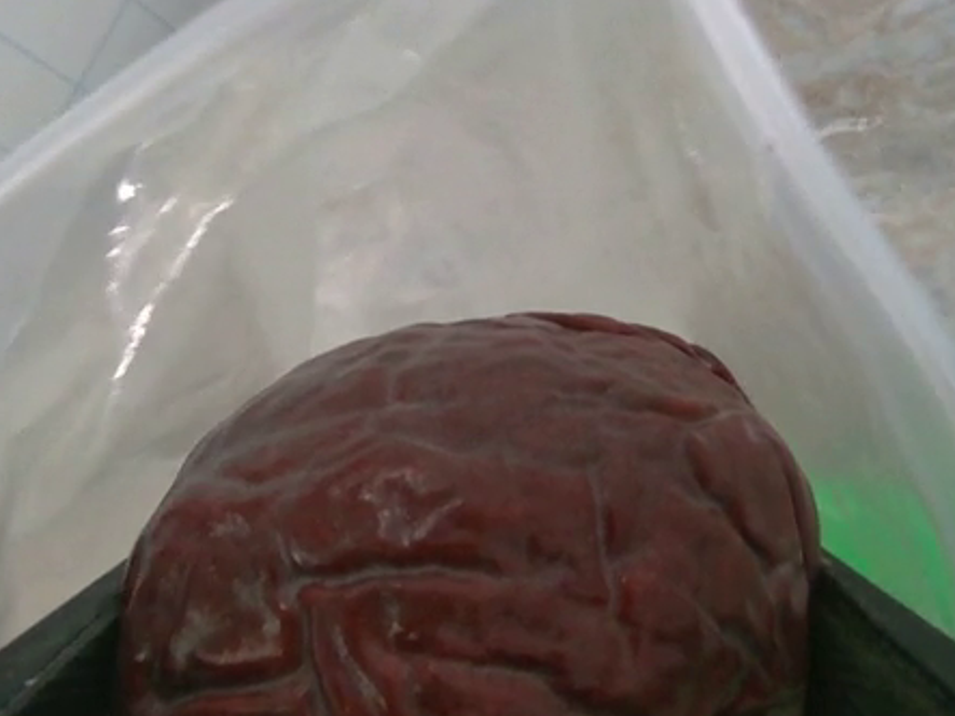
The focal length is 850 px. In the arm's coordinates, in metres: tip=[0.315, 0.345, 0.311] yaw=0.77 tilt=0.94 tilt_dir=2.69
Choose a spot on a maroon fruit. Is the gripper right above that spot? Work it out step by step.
Maroon fruit: at (464, 563)
Spot straight below the gripper: (479, 592)
Offset right in the image ~ 0.011 m
Offset up in the image ~ 0.001 m
Image right, in the arm's axes = (cos(yaw), sin(yaw)) = (cos(0.77), sin(0.77)) = (0.718, 0.696)
Image up, in the arm's axes = (-sin(yaw), cos(yaw)) = (-0.696, 0.718)
Move = offset right * image right + offset up * image up = 0.011 * (0.718, 0.696) + 0.001 * (-0.696, 0.718) = (0.007, 0.008) m
Goal = tip + move = (0.315, 0.345) + (0.007, 0.008) = (0.322, 0.353) m
Distance to move = sqrt(0.007**2 + 0.008**2) = 0.011 m
Lined up (within 0.02 m)? 0.011 < 0.02, so yes
